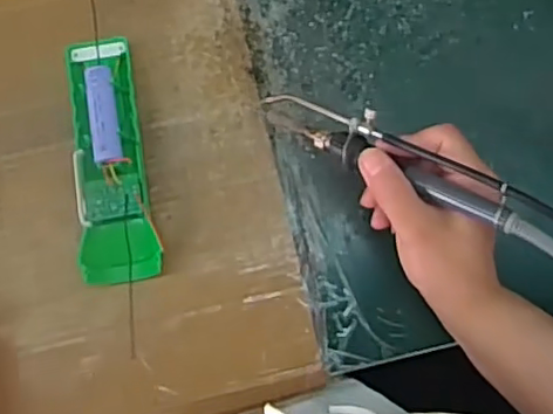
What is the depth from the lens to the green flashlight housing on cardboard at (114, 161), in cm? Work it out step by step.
Edges: (86, 43), (125, 284)
Actual span across the line of sight ≈ 15.9 cm
Apparent span = √((125 − 86)² + (284 − 43)²) = 244 px
Focal length ≈ 720 px
Distance = focal length × actual span / apparent span = 720 × 15.9 / 244 = 46.9 cm
